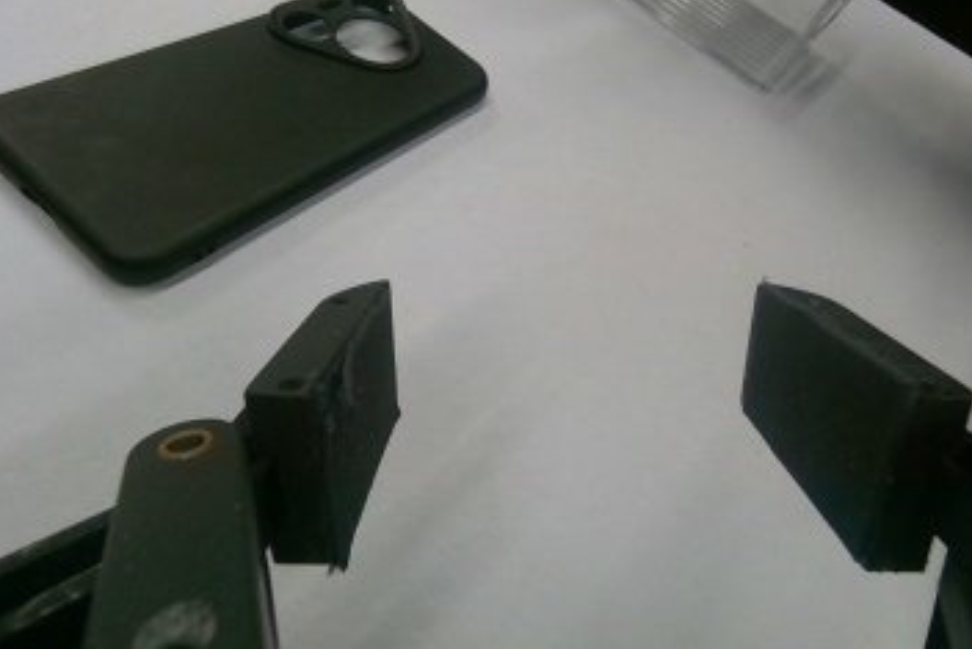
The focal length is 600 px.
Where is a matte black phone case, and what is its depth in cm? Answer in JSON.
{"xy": [167, 144], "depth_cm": 18.3}
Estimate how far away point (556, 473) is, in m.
0.173
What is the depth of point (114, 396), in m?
0.149
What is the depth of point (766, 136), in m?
0.309
